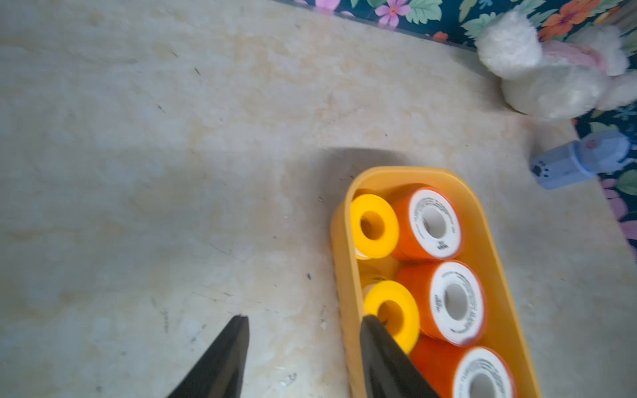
Prompt: distance camera the point at x=292, y=135
Report lengths in meters.
Response: 0.270 m

Prompt: Is the point at x=379, y=269 nearer to the camera than the point at x=130, y=201, or the other way round?
Response: the point at x=130, y=201

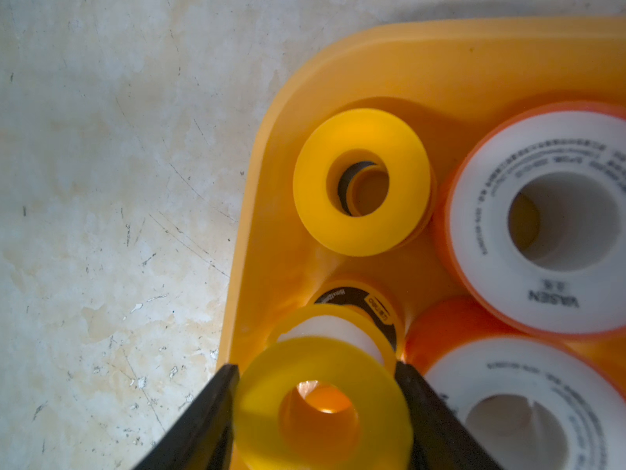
Prompt: distance camera the point at x=502, y=69
Report lengths in meters.
Response: 0.090 m

Prompt: Is the point at x=583, y=429 nearer to the camera than the point at x=67, y=326, or the other way round?
Response: the point at x=583, y=429

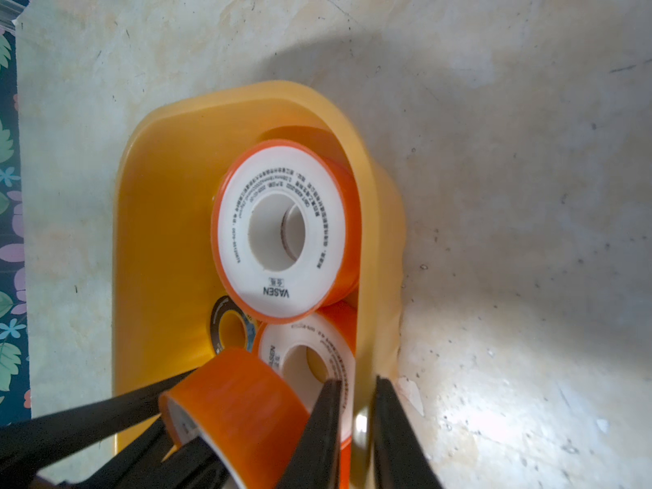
Prompt: distance camera the point at x=454, y=362
Report lengths in meters.
Response: 0.130 m

Prompt: Is the point at x=340, y=287 nearer to the camera than the point at x=463, y=375, or the other way round?
Response: the point at x=340, y=287

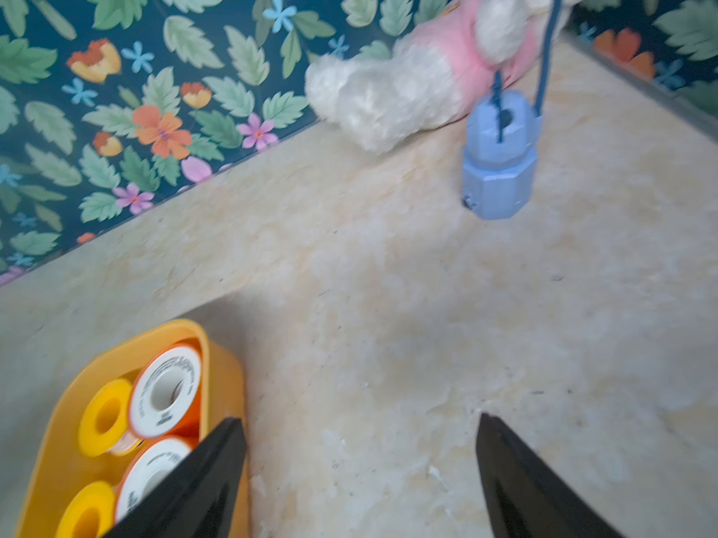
Prompt: distance camera the point at x=502, y=474
Report lengths in meters.
Response: 0.082 m

Prompt: Is the point at x=323, y=292 nearer to the camera than the point at x=514, y=468, or the other way round?
Response: the point at x=514, y=468

